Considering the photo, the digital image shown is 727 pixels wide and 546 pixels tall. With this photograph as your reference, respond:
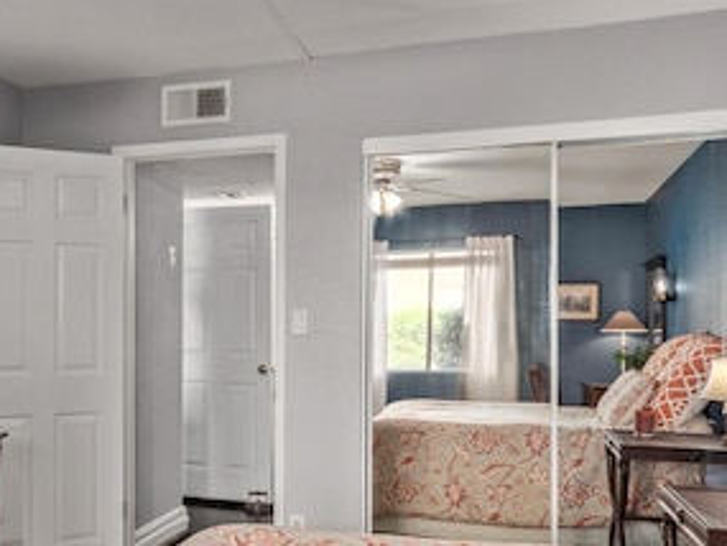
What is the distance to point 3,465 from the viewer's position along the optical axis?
3.51 m

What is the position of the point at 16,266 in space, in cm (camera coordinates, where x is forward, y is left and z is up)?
(360, 165, 3)

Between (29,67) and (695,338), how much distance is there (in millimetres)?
3271

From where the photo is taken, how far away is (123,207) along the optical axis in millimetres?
3948

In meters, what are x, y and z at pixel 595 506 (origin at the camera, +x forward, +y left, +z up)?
(3.59, -0.97, -1.01)

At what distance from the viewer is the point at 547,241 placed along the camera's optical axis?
3.67 meters

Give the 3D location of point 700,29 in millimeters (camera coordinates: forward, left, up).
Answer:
(3541, -1320, 973)

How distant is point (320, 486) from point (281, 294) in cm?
92

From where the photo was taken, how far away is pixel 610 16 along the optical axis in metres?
3.53

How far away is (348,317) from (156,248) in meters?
1.50

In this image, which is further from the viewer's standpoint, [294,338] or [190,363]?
[190,363]

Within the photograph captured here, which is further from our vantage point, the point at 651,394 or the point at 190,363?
the point at 190,363

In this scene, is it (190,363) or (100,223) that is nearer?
(100,223)

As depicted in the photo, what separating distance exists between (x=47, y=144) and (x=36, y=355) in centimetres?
119

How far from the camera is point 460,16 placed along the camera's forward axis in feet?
11.3

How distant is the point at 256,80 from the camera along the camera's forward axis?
3.90 meters

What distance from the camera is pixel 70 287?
3737mm

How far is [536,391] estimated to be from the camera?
3.67 m

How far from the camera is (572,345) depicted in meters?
3.64

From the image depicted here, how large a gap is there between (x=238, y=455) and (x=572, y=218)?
10.2ft

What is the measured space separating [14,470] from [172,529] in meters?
1.53
